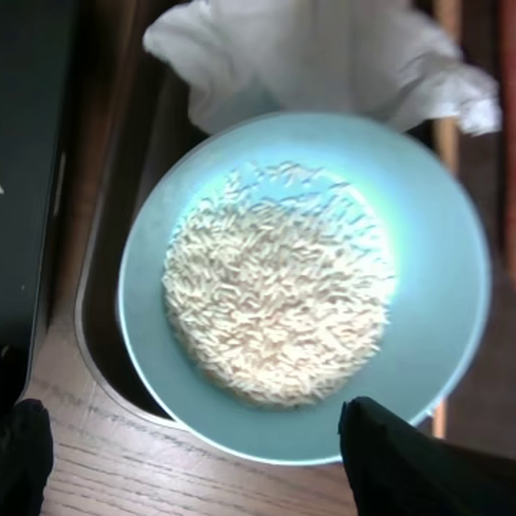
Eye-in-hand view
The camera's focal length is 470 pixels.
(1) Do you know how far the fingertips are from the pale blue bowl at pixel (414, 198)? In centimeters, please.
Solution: 11.7 cm
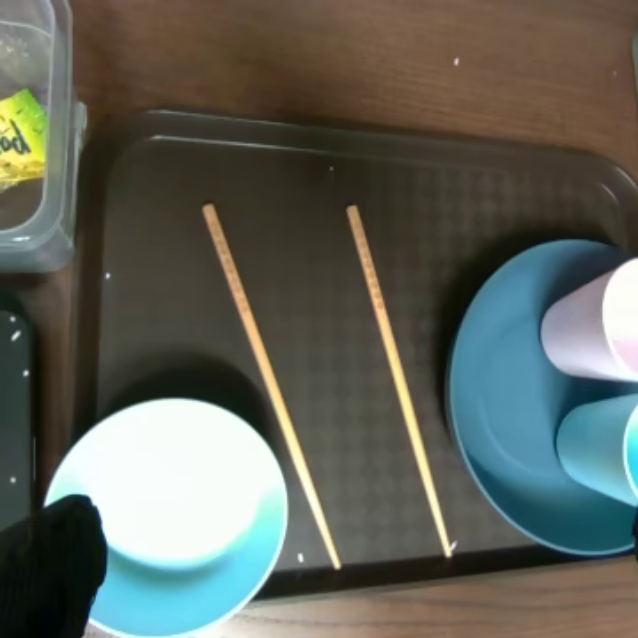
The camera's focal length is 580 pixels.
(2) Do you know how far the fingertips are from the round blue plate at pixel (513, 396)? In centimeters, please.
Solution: 32.4 cm
